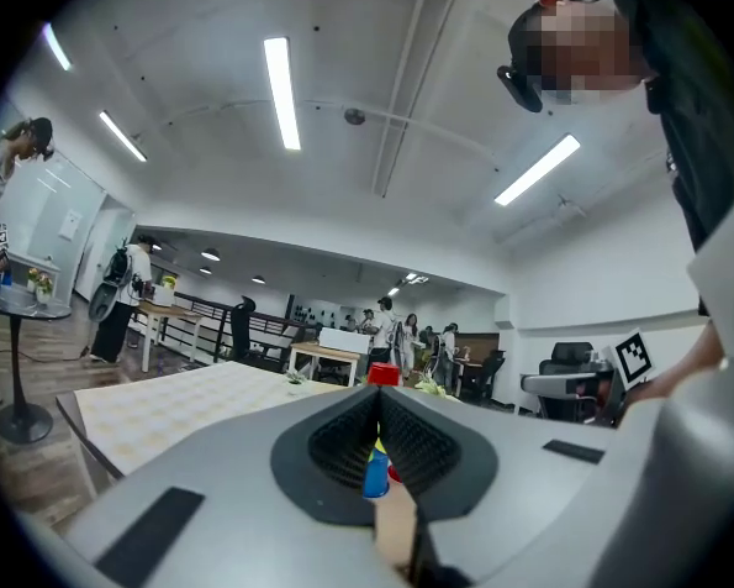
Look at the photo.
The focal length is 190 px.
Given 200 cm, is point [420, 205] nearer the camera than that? nope
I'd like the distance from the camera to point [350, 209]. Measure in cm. 306.5 cm
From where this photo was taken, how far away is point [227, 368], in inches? 27.7 in
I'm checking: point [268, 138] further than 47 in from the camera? yep
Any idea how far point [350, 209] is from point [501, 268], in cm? 308.2 cm
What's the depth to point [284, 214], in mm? 2913 mm
